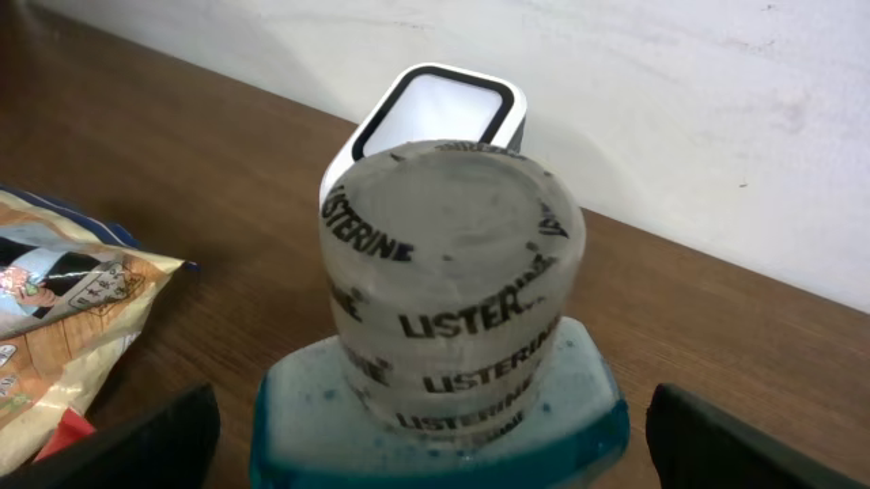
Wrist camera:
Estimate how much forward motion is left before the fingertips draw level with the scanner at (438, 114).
around 20.1 cm

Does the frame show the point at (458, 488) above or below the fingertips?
below

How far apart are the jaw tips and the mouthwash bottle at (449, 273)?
around 5.8 cm

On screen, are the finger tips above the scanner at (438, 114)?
no

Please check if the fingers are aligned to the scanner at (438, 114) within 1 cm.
no

